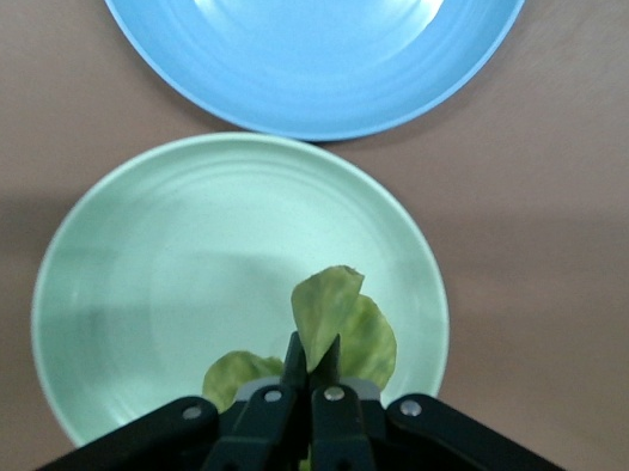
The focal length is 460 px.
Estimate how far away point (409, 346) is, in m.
0.233
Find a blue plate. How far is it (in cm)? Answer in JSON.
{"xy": [307, 17], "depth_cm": 21.9}
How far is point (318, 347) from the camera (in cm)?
13.5
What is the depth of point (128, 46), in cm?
22.3
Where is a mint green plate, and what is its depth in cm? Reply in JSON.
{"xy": [171, 268], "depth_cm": 23.2}
